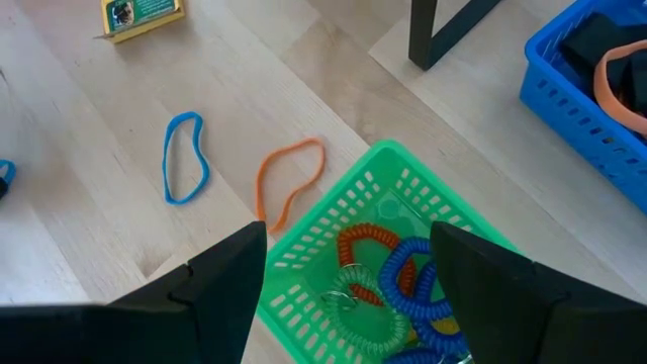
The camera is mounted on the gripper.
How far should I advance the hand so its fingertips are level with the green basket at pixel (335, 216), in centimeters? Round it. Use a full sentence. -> Ignoring sideways offset, the green basket at pixel (335, 216) is ahead of the fingertips along the tool axis by 7 cm.
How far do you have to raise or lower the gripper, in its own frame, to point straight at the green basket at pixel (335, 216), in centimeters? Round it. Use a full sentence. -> The TCP, moving up or down in the end effector's frame to center on the green basket at pixel (335, 216), needs to go 3 cm down.
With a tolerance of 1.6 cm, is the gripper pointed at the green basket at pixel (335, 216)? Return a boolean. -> False
